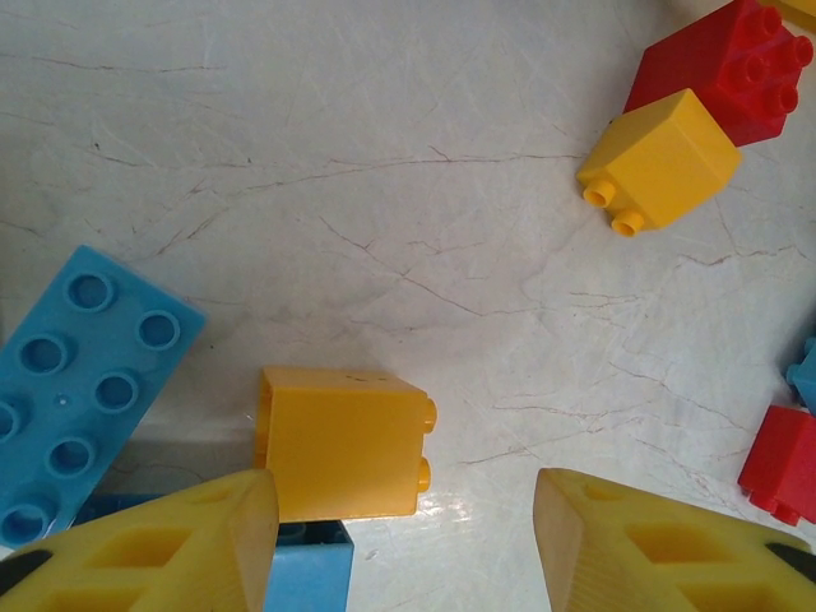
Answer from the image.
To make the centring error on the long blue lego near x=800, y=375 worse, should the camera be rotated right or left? left
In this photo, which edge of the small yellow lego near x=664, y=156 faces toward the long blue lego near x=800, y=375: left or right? right
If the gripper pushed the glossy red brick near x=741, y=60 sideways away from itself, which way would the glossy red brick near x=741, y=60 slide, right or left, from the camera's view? right
